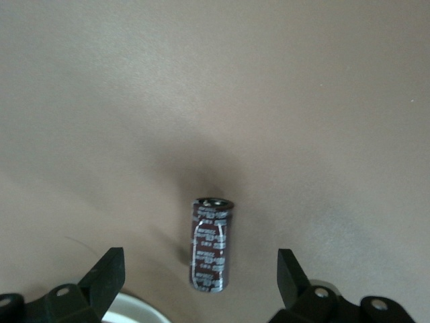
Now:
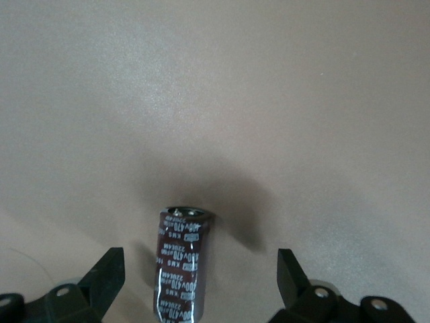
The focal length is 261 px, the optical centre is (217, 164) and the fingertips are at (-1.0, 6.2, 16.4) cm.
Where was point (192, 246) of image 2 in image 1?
[221, 230]
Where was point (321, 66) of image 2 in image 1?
[319, 77]
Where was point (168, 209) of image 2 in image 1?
[198, 200]
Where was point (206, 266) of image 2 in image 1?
[230, 245]
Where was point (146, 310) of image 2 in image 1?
[179, 280]
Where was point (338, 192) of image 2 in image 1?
[334, 182]
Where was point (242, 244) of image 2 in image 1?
[257, 225]
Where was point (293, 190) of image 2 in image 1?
[298, 181]
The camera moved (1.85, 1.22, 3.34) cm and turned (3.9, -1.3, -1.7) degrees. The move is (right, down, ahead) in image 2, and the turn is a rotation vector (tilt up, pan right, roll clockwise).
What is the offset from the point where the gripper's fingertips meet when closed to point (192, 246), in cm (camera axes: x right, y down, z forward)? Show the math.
Same point in image 1: (221, 230)
Lens distortion: small
Without the rotation = (221, 230) rotated by (-3.9, 1.3, 1.7) degrees = (225, 249)
Disparity in x = 225 - 192 = 33 px
Pixels from centre = 225 - 217 = 8 px
Depth = (focal length · move right - pixels from centre · move ahead) / disparity = (261 · 1.85 - 8 · 3.34) / 33 = (482.85 - 26.72) / 33 = 456.13 / 33 = 13.8 cm
Right of the camera = (x - centre x) · depth / focal length = (192 - 217) · 13.8 / 261 = -1.3 cm
Down from the camera = (y - centre y) · depth / focal length = (246 - 164) · 13.8 / 261 = 4.3 cm
From the fingertips = (right, down, depth) - fingertips = (-1.3, 4.3, 13.8) - (-1.0, 6.2, 16.4) = (-0.3, -1.9, -2.6) cm
Would closing now pinch that exact spot? no
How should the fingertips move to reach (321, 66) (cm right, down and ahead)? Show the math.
Same point in image 1: (319, 77)
Lens distortion: small
Without the rotation = (319, 77) rotated by (-3.9, 1.3, 1.7) degrees = (326, 99)
Disparity in y = 99 - 66 = 33 px
Pixels from centre = 99 - 164 = -65 px
Depth = (focal length · move down - pixels from centre · move ahead) / disparity = (261 · 1.22 - (-65) · 3.34) / 33 = (318.42 - (-217.1)) / 33 = 535.52 / 33 = 16.2 cm
Right of the camera = (x - centre x) · depth / focal length = (321 - 217) · 16.2 / 261 = 6.5 cm
Down from the camera = (y - centre y) · depth / focal length = (66 - 164) · 16.2 / 261 = -6.1 cm
From the fingertips = (right, down, depth) - fingertips = (6.5, -6.1, 16.2) - (-1.0, 6.2, 16.4) = (7.5, -12.3, -0.2) cm
Would closing now pinch that exact spot? no
